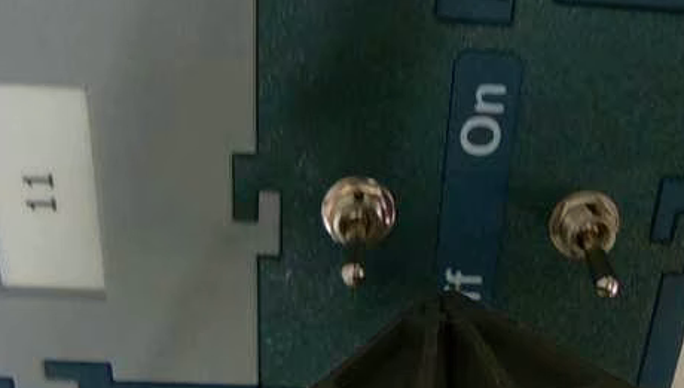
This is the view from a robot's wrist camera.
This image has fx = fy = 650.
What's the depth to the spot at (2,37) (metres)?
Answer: 0.144 metres
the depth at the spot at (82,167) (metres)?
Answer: 0.153 metres
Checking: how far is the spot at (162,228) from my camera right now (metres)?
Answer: 0.157 metres
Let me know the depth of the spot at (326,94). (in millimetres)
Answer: 144 millimetres
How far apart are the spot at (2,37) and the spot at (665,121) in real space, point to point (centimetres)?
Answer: 14.7 centimetres
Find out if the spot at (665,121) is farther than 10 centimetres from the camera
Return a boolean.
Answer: true
